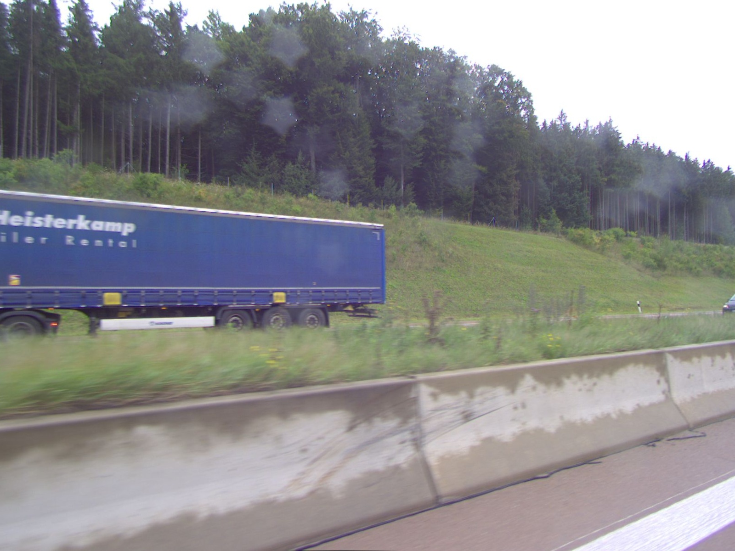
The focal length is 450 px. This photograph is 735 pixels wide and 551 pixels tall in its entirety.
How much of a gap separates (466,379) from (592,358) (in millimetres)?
1693

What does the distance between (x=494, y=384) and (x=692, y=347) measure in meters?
3.41

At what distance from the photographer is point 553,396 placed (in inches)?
161

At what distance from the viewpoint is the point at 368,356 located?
3625 millimetres

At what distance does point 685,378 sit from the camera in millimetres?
5413

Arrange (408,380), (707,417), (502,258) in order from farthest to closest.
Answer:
(502,258)
(707,417)
(408,380)

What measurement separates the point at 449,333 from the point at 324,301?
1118cm

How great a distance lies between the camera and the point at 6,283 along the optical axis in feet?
36.0

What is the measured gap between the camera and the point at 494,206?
71741 millimetres

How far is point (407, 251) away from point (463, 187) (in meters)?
54.0

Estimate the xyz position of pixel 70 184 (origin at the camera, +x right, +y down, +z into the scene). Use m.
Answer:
(-21.83, -6.43, 32.14)

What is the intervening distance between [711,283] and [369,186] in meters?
50.4

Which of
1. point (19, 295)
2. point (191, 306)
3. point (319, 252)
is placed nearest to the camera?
point (19, 295)

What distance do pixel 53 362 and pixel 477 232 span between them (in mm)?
58598

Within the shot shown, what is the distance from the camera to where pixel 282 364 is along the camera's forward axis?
2.98 metres

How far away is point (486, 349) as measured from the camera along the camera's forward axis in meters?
4.13

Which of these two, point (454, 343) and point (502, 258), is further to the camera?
point (502, 258)

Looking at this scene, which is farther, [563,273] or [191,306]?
[563,273]

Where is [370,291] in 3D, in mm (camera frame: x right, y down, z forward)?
(75, 588, 16943)

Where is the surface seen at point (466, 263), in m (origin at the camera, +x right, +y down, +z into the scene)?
(9.78, -1.15, 45.47)

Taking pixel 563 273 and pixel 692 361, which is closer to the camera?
pixel 692 361

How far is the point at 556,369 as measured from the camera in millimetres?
4242

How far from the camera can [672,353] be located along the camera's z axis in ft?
17.4
